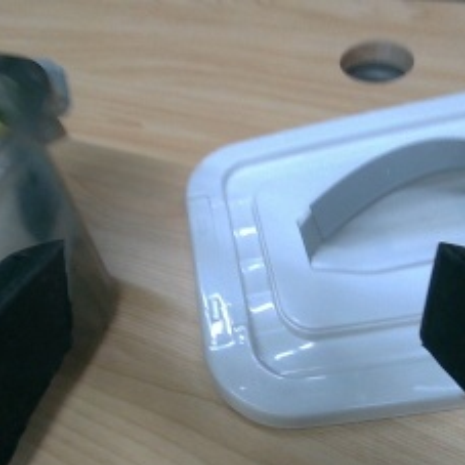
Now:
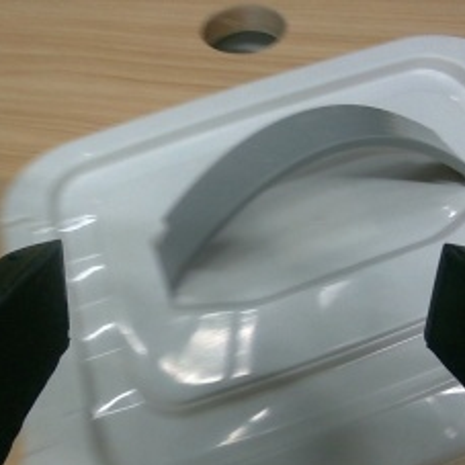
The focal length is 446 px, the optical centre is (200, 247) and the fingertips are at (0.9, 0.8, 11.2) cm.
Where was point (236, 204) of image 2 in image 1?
[365, 203]
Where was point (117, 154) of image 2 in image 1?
[273, 155]
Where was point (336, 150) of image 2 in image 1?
[447, 171]
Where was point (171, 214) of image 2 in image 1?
[314, 204]
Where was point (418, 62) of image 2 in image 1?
out of view
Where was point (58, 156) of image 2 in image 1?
[227, 153]
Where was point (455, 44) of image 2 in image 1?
out of view
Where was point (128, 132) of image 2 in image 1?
[281, 139]
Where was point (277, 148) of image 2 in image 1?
[404, 166]
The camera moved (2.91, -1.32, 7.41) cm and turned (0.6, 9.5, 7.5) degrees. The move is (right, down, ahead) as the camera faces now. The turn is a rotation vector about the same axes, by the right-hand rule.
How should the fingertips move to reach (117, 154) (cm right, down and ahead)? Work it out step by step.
In image 1: (273, 155)
Lens distortion: small
Corrected for the turn = (273, 155) rotated by (-0.6, -9.5, -7.5) degrees = (186, 157)
Disparity in x = 186 - 117 = 69 px
Pixels from centre = 186 - 200 = -14 px
Depth = (focal length · move right - pixels from centre · move ahead) / disparity = (446 · 2.91 - (-14) · 7.41) / 69 = (1297.86 - (-103.74)) / 69 = 1401.6 / 69 = 20.3 cm
Right of the camera = (x - centre x) · depth / focal length = (117 - 200) · 20.3 / 446 = -3.8 cm
Down from the camera = (y - centre y) · depth / focal length = (154 - 247) · 20.3 / 446 = -4.2 cm
Offset = (right, down, depth) - fingertips = (-3.8, -4.2, 20.3) - (0.9, 0.8, 11.2) = (-4.7, -5.0, 9.1) cm
If I closed now, would that point be between the fingertips? no
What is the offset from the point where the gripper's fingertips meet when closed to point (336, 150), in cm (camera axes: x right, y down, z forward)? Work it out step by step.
In image 1: (447, 171)
Lens distortion: small, but the point shifts too little to triangulate reliably
Estimated depth ≈ 13.9 cm
Right of the camera = (x - centre x) · depth / focal length = (336 - 200) · 13.9 / 446 = 4.2 cm
Down from the camera = (y - centre y) · depth / focal length = (150 - 247) · 13.9 / 446 = -3.0 cm
Offset = (right, down, depth) - fingertips = (4.2, -3.0, 13.9) - (0.9, 0.8, 11.2) = (3.3, -3.8, 2.7) cm
If I closed now, would that point be between the fingertips? no
